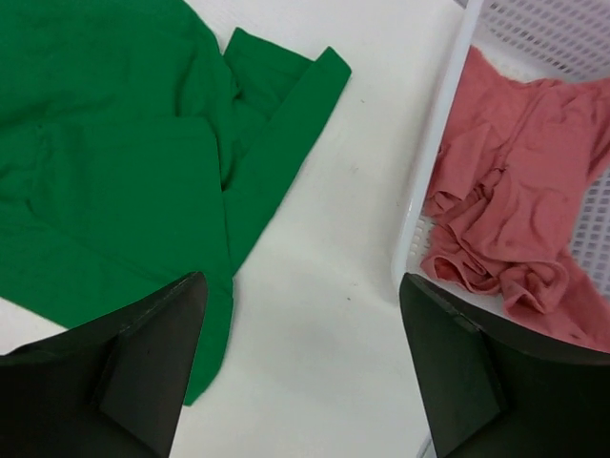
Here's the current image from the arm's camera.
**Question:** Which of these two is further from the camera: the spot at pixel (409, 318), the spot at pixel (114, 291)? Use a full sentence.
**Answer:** Looking at the spot at pixel (409, 318) and the spot at pixel (114, 291), the one further back is the spot at pixel (114, 291).

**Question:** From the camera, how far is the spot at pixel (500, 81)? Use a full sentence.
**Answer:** Looking through the camera, the spot at pixel (500, 81) is about 43.5cm away.

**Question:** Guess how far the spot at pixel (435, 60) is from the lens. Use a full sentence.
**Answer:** Measured from the camera, the spot at pixel (435, 60) is 43.3cm away.

